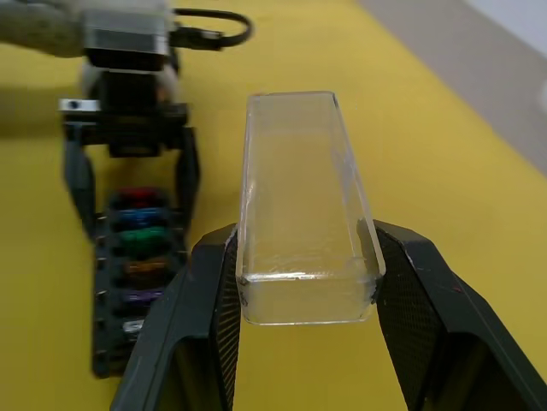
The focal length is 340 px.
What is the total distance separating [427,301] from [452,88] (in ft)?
1.362

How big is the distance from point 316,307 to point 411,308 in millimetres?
25

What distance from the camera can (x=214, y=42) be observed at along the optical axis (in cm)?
24.4

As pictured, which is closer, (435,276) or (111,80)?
(435,276)

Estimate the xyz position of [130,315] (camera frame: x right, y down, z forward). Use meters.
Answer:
(-0.076, 0.057, 0.173)

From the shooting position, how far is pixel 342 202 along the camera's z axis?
0.101 metres

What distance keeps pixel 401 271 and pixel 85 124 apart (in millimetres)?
206

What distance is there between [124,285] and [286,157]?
124 mm

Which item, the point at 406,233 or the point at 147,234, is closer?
the point at 406,233

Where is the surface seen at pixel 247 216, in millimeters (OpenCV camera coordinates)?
(-8, 3, 98)

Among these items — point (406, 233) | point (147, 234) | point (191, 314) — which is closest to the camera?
point (191, 314)

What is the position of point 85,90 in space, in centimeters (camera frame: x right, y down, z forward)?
(-13.1, -7.9, 22.7)

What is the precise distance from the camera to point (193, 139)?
0.750 feet

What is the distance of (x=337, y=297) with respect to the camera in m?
0.083

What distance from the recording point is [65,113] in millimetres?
198

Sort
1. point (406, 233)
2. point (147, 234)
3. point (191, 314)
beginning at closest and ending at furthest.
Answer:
point (191, 314) < point (406, 233) < point (147, 234)

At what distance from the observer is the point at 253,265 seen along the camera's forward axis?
0.086m

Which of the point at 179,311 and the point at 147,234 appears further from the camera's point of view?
the point at 147,234

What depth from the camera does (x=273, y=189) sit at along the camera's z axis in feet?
0.350

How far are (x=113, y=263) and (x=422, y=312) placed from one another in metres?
0.169

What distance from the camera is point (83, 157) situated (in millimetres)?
206

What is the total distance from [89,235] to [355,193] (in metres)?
0.170

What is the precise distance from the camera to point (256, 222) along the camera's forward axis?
97 millimetres
